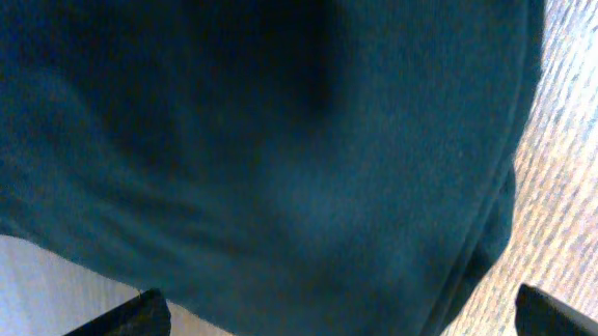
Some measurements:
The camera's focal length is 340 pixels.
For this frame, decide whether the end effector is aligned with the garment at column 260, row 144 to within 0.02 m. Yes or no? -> no
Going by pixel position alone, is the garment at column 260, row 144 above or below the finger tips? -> above
